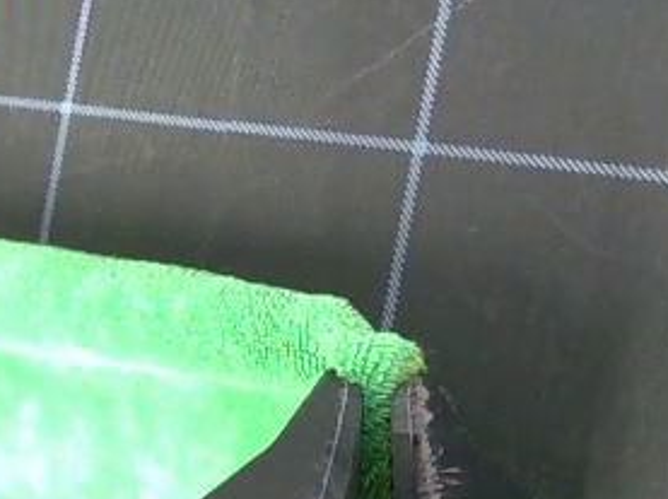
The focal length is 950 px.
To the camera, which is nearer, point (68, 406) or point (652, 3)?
point (68, 406)

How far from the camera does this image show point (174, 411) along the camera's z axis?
177mm

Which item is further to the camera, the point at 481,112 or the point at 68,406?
the point at 481,112

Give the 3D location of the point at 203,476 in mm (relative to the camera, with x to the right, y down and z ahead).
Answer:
(-25, 43, 181)

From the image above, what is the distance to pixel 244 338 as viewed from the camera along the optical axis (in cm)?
16.2

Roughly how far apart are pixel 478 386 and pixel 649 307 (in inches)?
1.73

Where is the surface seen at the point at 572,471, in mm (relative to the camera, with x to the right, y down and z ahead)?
(55, 51, 211)

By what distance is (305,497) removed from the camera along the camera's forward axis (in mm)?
93

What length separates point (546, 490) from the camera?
213mm

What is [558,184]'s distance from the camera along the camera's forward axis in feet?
0.72

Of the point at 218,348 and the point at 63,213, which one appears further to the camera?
the point at 63,213

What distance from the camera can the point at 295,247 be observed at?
0.25 m

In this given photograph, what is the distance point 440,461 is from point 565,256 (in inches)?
4.80

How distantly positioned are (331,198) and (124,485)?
0.09 meters

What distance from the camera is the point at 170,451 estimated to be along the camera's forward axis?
0.598 ft

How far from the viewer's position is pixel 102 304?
0.582 feet

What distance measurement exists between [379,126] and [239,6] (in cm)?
5.5

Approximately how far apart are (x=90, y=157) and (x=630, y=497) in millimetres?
172

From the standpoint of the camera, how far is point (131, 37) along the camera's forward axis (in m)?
0.27

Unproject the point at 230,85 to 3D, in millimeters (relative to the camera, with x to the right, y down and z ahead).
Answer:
(-28, -44, 258)

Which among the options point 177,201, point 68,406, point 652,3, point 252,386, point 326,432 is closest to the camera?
point 326,432

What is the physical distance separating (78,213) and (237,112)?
0.186 ft

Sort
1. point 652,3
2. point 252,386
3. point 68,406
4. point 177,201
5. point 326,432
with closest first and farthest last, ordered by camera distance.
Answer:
point 326,432, point 252,386, point 68,406, point 652,3, point 177,201
